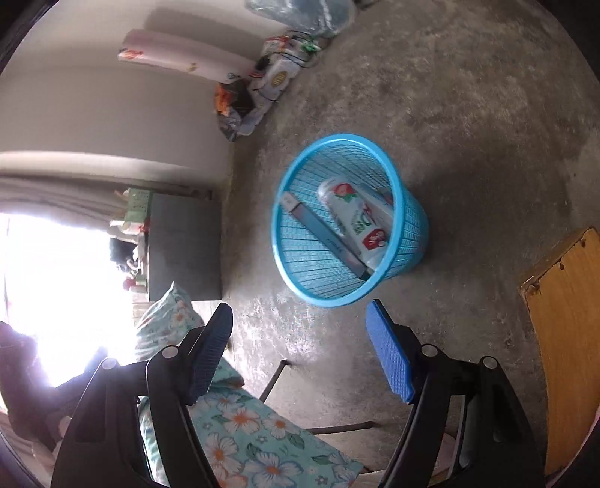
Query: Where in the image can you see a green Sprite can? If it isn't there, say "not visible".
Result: not visible
